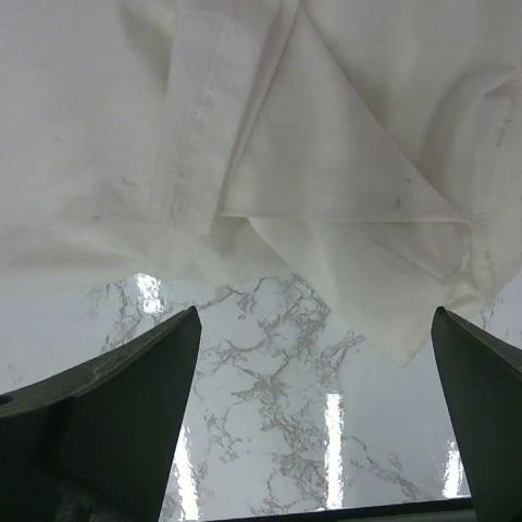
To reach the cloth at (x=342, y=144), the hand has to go right.
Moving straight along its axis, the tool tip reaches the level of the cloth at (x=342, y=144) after eight centimetres.
